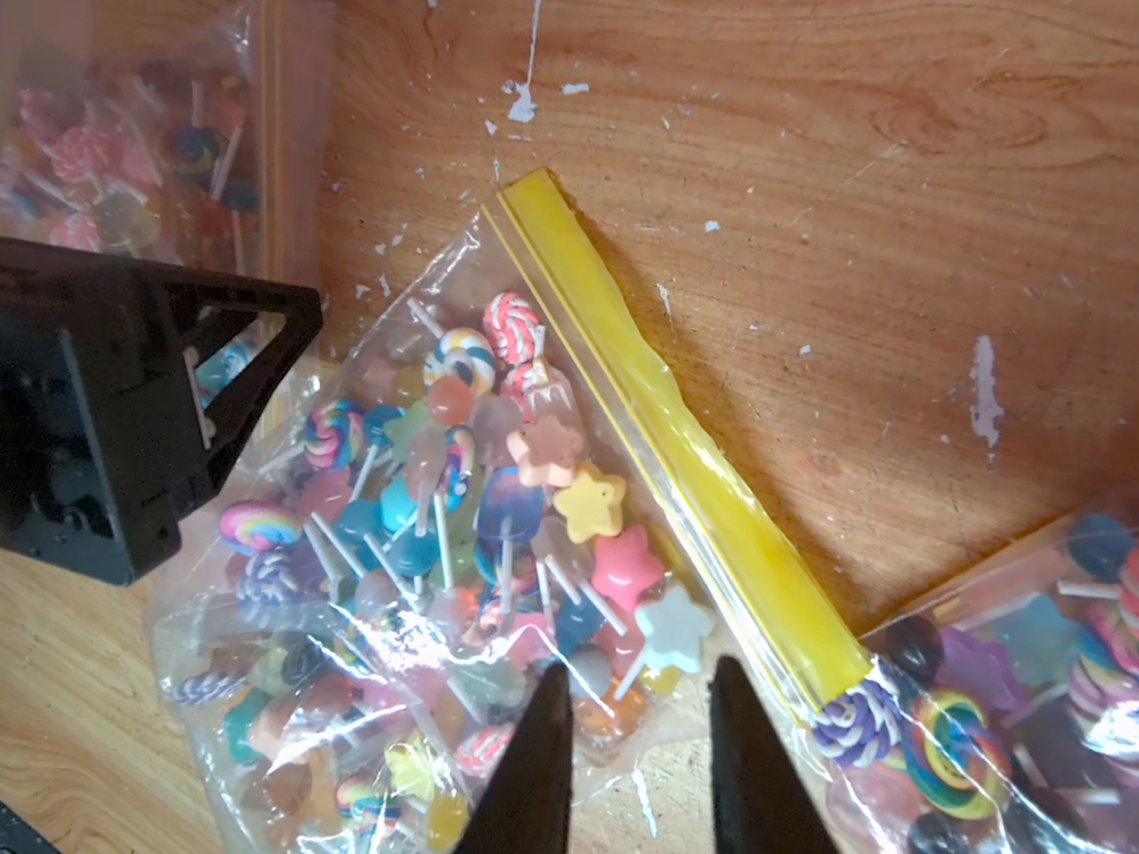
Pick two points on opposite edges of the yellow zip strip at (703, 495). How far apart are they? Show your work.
Actual size ≈ 17.7 cm
Edge pixels: (503, 191), (836, 697)
Apparent size = √((836 − 503)² + (697 − 191)²) = 606 px
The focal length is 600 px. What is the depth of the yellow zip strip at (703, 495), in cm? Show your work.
Depth = focal length × actual size ÷ apparent size = 600 × 17.7 ÷ 606 = 17.5 cm
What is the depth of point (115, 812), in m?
0.27
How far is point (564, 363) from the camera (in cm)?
20.2
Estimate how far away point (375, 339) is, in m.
0.23
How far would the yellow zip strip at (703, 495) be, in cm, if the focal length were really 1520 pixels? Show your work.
Depth = focal length × actual size ÷ apparent size = 1520 × 17.7 ÷ 606 = 44.4 cm
